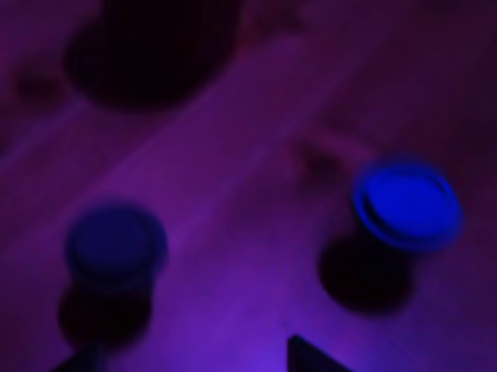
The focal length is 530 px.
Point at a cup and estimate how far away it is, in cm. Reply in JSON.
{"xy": [163, 20], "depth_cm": 24.6}
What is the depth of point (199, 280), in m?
0.223
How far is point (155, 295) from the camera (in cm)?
21.9
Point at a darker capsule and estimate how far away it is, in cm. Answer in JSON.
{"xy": [116, 246], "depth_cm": 18.4}
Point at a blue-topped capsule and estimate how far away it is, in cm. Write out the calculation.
Pixel: (407, 202)
Edges: (353, 205), (459, 205)
Size in pixels = 459 - 353 = 106 px
Actual size ≈ 3.7 cm
Depth = focal length · actual size / size in pixels = 530 · 3.7 / 106 = 18.5 cm
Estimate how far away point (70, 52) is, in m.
0.300
